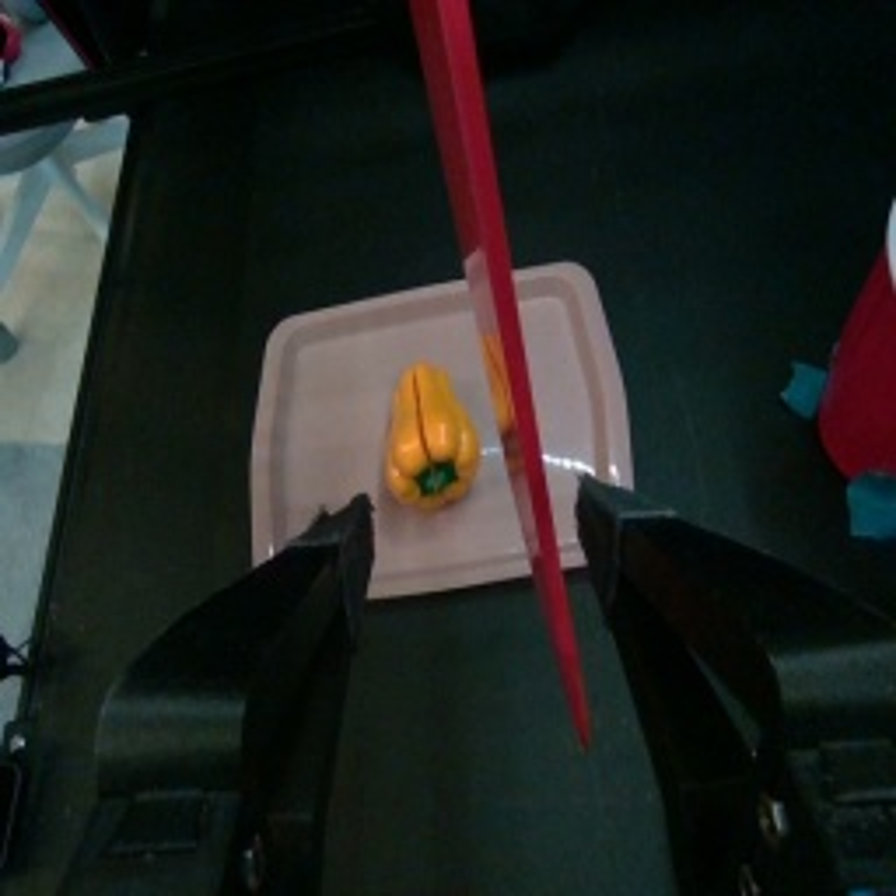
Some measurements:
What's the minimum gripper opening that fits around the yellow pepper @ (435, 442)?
4.8 cm

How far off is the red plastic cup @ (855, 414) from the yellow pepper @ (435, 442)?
21.0 cm

